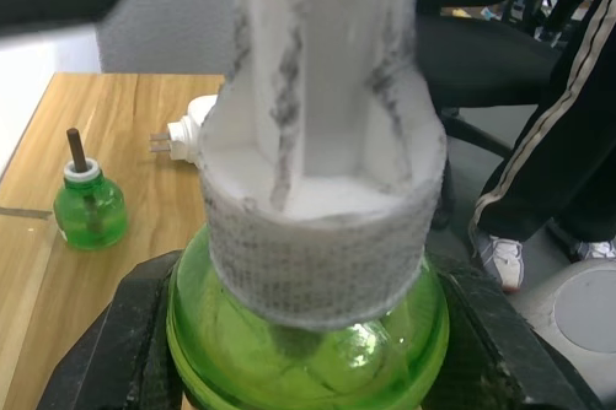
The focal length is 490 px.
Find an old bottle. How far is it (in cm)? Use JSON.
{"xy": [91, 208], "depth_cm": 30.5}
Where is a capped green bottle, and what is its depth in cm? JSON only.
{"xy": [306, 357], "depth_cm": 6.1}
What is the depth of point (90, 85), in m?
0.494
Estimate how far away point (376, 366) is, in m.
0.063
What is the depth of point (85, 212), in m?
0.305
